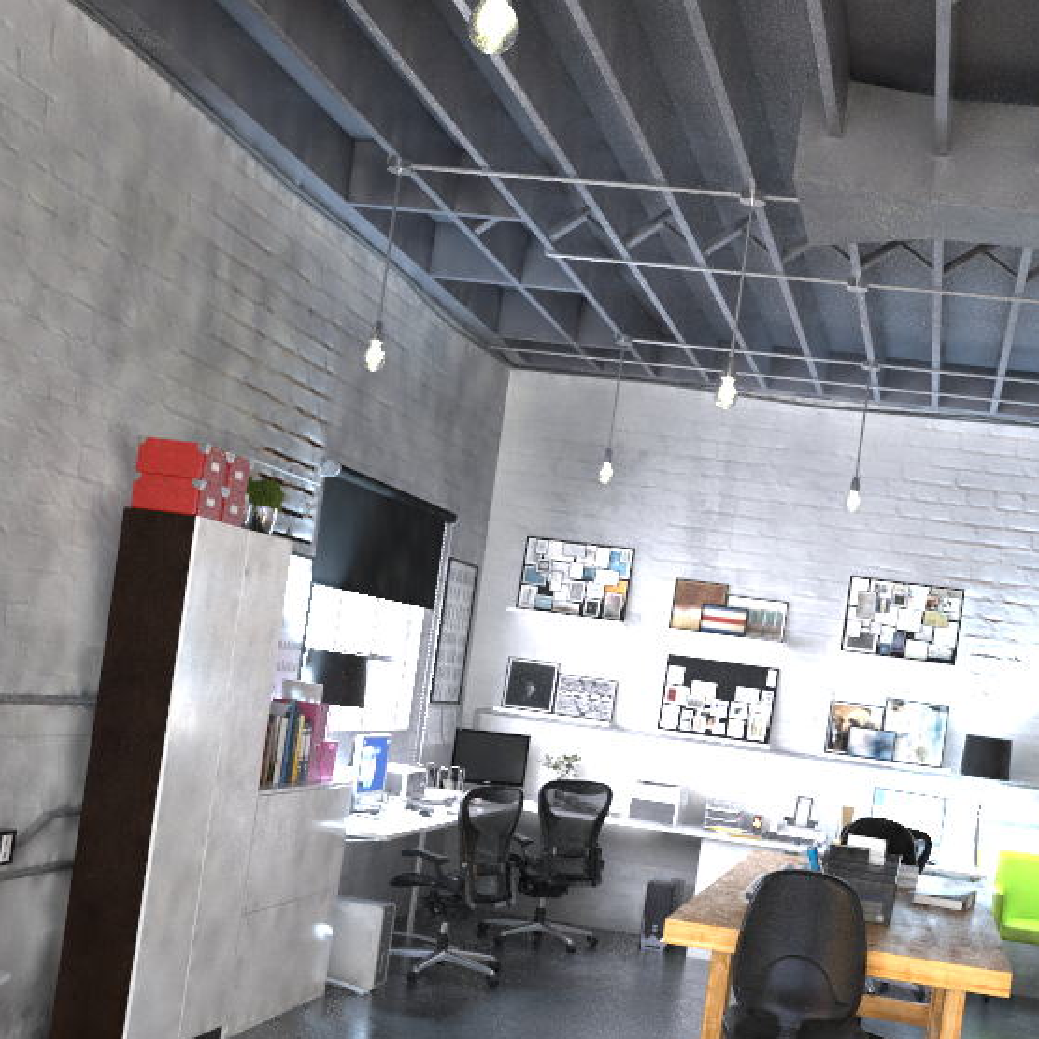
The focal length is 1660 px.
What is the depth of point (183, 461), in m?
5.949
